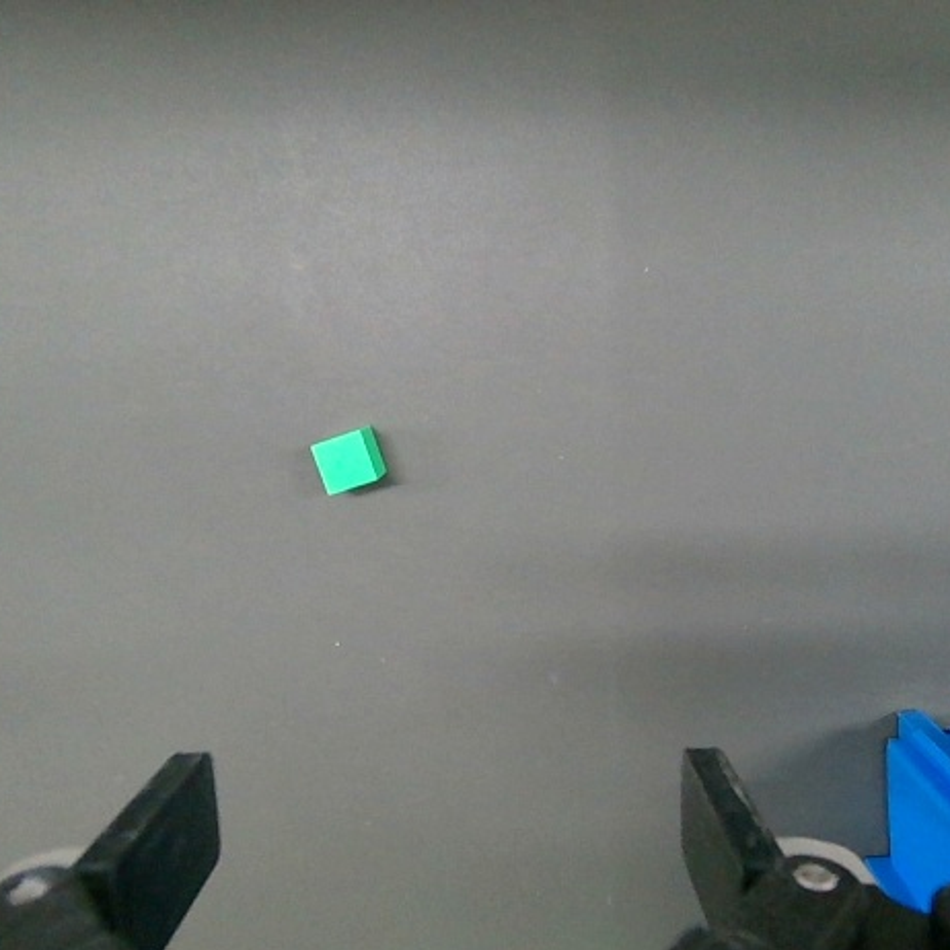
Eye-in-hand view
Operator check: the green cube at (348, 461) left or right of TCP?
left
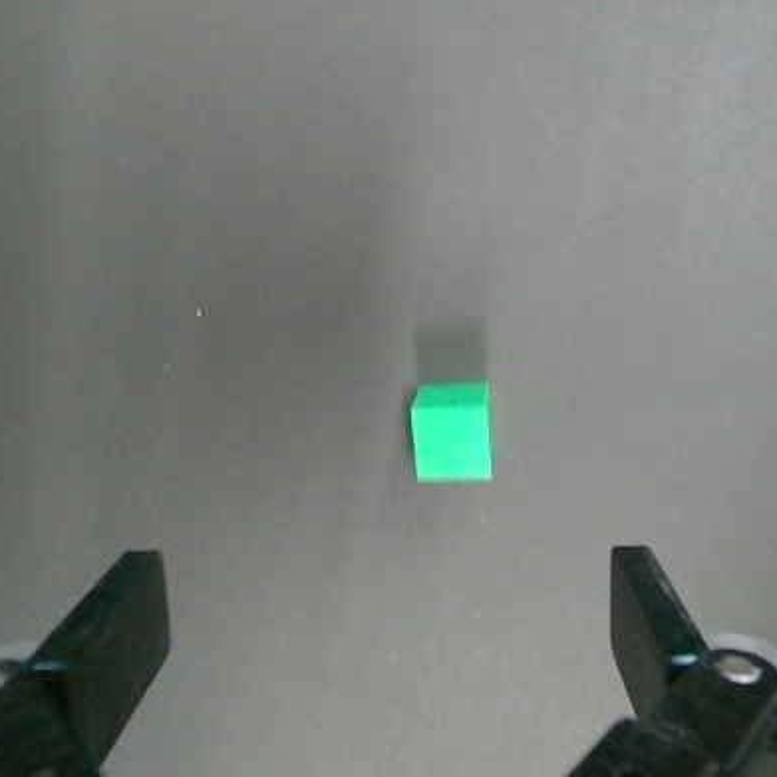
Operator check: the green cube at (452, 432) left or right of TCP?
right
